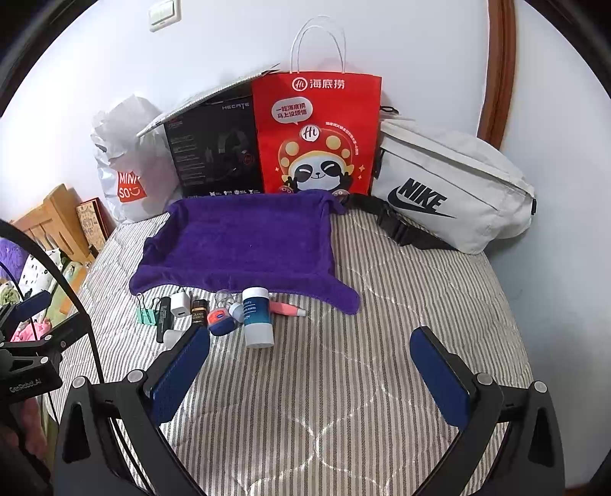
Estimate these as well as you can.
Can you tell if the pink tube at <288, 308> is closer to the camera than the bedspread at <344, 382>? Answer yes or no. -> No.
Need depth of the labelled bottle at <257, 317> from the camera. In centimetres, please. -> Around 27.7 cm.
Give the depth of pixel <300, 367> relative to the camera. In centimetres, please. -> Around 27.0 cm.
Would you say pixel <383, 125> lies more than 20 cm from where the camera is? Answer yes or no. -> Yes.
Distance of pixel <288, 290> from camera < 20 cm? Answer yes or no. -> No.
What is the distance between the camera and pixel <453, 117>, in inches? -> Around 16.2 in.
